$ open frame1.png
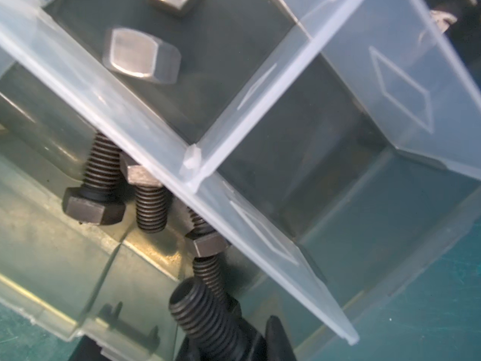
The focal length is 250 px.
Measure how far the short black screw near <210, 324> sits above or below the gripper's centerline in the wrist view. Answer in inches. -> up: 1.1 in
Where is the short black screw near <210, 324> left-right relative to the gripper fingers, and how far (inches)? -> left: 0.1 in
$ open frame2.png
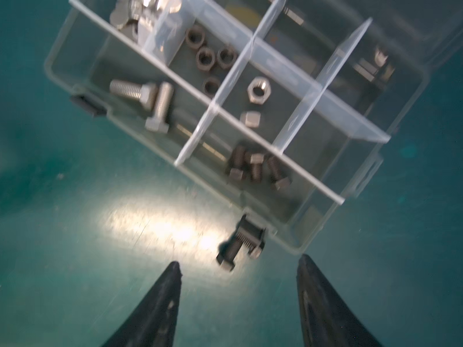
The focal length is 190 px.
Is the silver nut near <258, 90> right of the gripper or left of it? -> right
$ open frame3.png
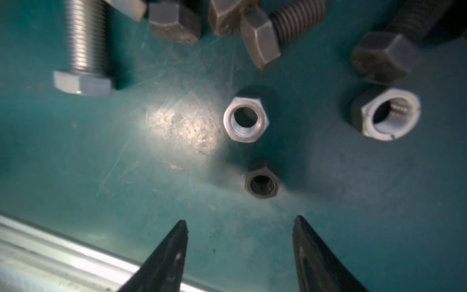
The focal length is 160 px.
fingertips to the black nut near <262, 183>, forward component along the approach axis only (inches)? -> approximately 0.8 in
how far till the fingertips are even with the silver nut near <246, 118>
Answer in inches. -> approximately 1.2 in
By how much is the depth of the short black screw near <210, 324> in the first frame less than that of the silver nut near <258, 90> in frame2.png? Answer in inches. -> 5.7 in
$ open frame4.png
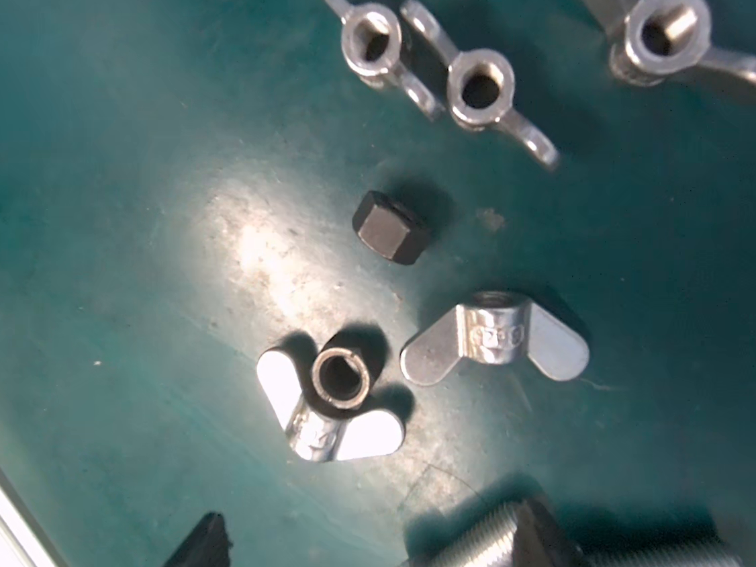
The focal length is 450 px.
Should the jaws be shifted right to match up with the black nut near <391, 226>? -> yes
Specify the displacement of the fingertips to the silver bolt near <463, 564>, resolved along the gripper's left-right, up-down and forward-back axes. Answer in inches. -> right: 1.4 in, down: 2.0 in, forward: 1.3 in
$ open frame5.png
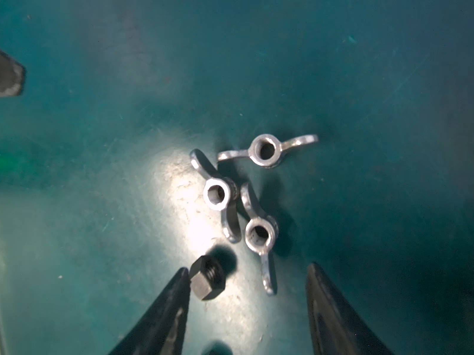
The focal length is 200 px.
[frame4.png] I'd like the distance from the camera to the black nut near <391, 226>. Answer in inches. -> approximately 5.0 in
